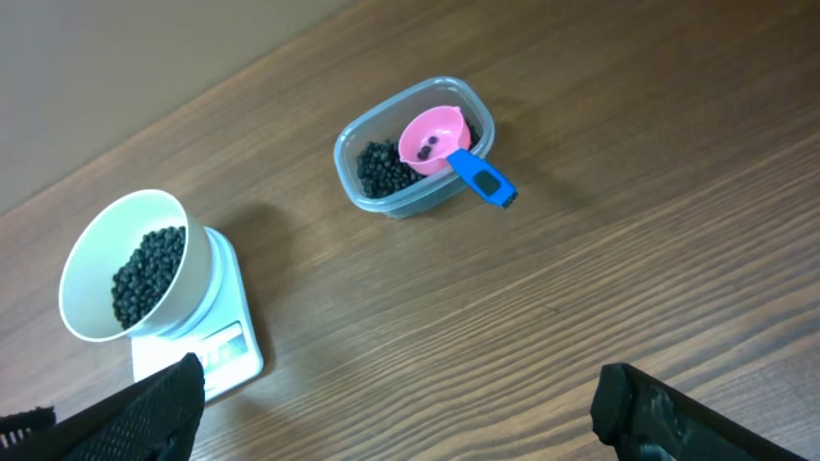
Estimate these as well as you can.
the white bowl near (149, 210) width (real) = 16.9 cm
the pink scoop near (440, 126) z distance from camera = 45.1 cm
camera depth of the white scale near (214, 334) = 46.1 cm
